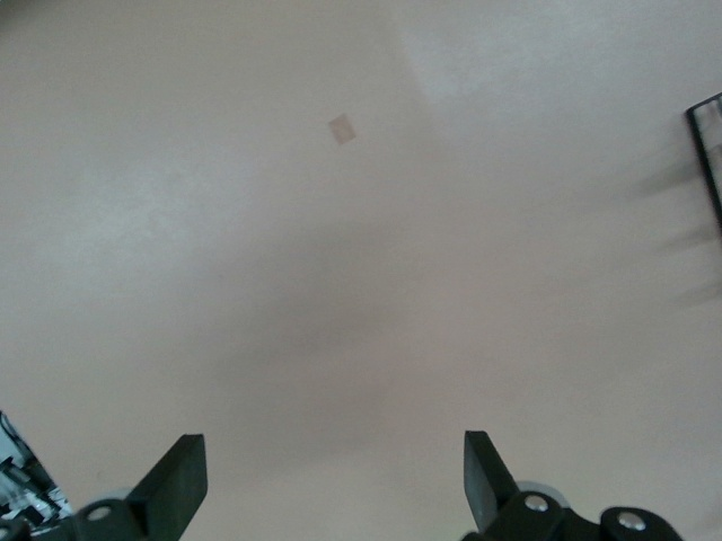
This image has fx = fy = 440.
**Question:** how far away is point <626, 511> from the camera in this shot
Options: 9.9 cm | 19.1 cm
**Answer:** 9.9 cm

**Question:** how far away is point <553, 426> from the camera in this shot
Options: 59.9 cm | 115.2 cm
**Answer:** 59.9 cm

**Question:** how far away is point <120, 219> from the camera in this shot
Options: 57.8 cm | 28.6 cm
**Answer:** 57.8 cm

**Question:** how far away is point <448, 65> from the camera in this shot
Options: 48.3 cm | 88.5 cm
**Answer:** 48.3 cm

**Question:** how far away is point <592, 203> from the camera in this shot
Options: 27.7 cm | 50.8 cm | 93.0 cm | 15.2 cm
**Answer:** 50.8 cm

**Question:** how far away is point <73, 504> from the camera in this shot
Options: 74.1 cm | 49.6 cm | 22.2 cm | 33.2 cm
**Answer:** 74.1 cm

